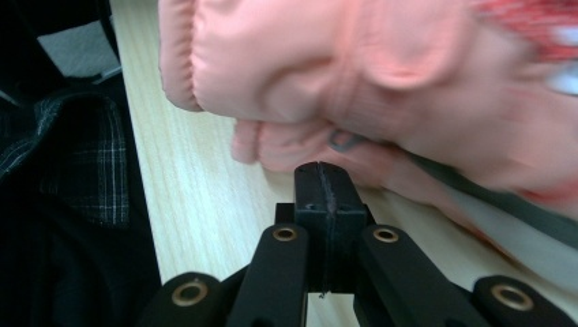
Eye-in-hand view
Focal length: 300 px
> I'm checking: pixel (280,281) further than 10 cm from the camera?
nope
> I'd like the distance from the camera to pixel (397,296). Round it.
about 5 cm
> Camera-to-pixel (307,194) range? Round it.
about 8 cm
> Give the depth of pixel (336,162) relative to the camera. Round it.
about 11 cm
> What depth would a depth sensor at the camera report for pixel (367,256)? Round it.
about 7 cm
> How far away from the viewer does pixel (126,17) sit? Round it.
about 21 cm
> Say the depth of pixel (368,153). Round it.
about 11 cm
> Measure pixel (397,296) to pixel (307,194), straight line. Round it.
about 4 cm
